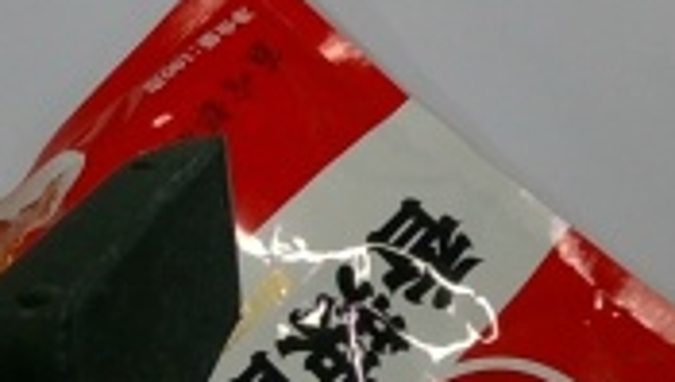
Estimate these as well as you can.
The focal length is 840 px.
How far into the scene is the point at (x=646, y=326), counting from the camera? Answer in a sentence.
It's roughly 0.212 meters from the lens.

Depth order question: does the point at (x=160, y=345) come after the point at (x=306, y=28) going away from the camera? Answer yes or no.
No.

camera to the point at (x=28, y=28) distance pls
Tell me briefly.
0.256 meters from the camera.

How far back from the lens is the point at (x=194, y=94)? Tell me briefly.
Roughly 0.223 meters.

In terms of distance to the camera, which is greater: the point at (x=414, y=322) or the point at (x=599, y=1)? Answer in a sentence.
That's the point at (x=599, y=1).

